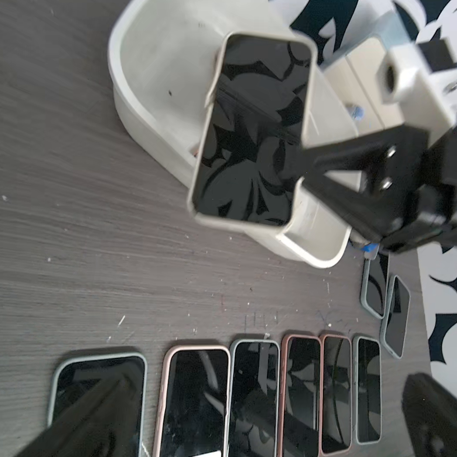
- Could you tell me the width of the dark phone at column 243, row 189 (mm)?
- 65 mm
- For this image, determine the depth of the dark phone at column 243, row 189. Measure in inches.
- 7.8 in
